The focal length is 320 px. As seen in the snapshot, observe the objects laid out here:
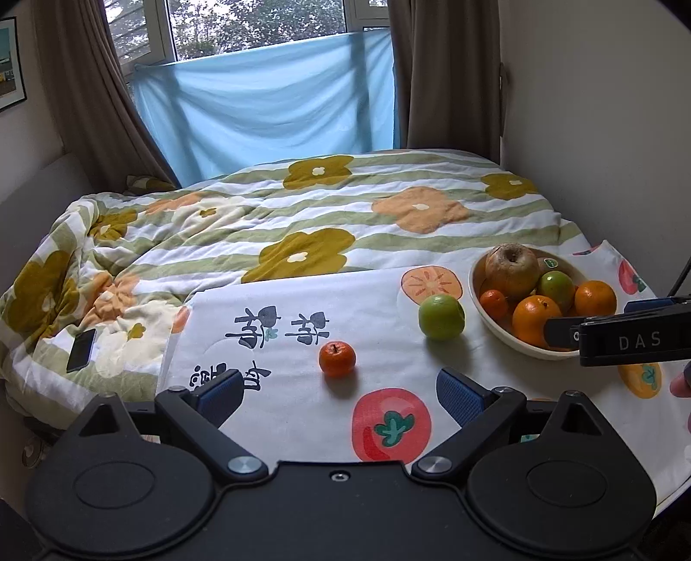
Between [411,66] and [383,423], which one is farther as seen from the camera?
[411,66]

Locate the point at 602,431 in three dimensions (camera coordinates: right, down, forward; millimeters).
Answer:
(73, 37, 62)

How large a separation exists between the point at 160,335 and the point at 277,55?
1.348m

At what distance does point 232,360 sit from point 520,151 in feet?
4.809

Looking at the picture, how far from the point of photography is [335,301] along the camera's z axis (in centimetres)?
42.0

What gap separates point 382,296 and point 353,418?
174 mm

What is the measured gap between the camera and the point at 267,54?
3.829 ft

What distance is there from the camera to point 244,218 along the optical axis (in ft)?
3.339

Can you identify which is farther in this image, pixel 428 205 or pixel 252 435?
pixel 428 205

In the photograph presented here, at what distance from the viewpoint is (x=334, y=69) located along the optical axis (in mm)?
1268

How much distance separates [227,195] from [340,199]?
45.6cm

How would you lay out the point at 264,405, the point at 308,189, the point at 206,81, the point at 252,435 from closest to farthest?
the point at 252,435, the point at 264,405, the point at 308,189, the point at 206,81

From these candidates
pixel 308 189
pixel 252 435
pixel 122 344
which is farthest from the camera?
pixel 308 189

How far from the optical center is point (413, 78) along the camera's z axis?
1.166 metres

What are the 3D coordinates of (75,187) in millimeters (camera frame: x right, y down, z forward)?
(-1291, -543, 1101)

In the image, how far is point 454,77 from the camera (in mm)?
1167

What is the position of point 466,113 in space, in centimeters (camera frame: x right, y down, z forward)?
(61.6, -90.9, 129.7)

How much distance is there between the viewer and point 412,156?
1174 millimetres

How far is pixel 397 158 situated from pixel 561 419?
1.265 m

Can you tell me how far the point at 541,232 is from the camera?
77.5 cm

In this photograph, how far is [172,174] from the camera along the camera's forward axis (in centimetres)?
147.5

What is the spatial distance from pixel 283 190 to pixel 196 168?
74.4cm
